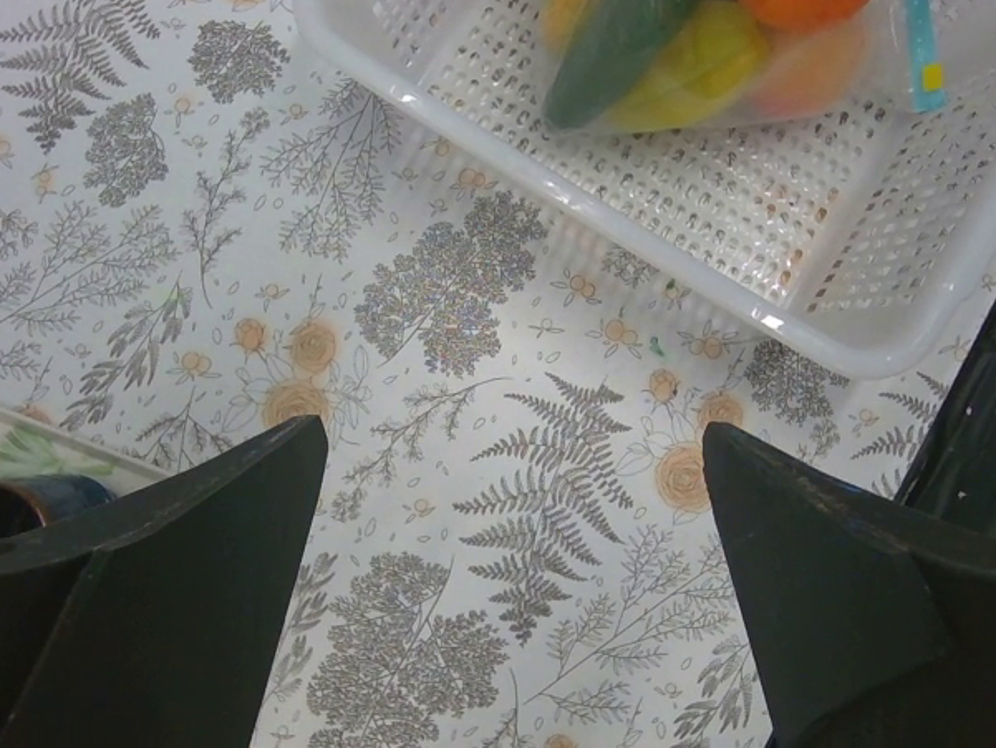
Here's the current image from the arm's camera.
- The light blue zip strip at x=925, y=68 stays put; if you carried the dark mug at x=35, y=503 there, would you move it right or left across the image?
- Right.
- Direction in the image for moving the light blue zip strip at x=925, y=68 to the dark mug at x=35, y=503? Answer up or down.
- Down.
